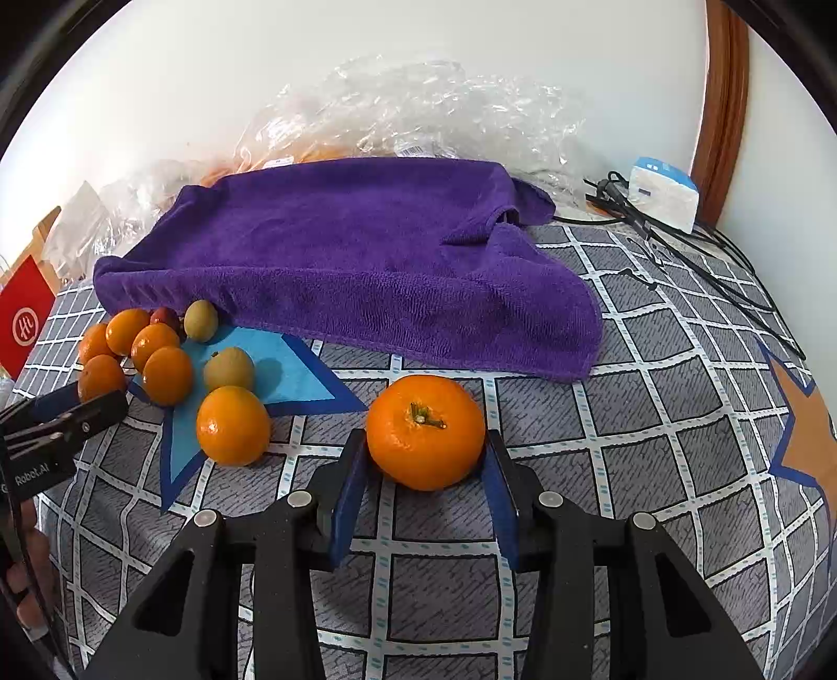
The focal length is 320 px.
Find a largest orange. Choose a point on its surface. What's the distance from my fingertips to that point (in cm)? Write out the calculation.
Where the fingertips would meet: at (427, 444), depth ≈ 12.9 cm
Largest orange: at (425, 426), depth ≈ 9.8 cm
Forward = object depth − fingertip depth = 9.8 − 12.9 = -3.1 cm
Right of the fingertips ≈ -0.1 cm
Down from the fingertips ≈ -1.5 cm
Distance = √(forward² + right² + down²) = √((-3.1)² + (-0.1)² + (-1.5)²) = 3.4 cm
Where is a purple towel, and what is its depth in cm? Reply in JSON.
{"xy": [402, 256], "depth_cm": 20.3}
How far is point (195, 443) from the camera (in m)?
0.124
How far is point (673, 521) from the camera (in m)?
0.089
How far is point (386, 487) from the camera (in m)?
0.113
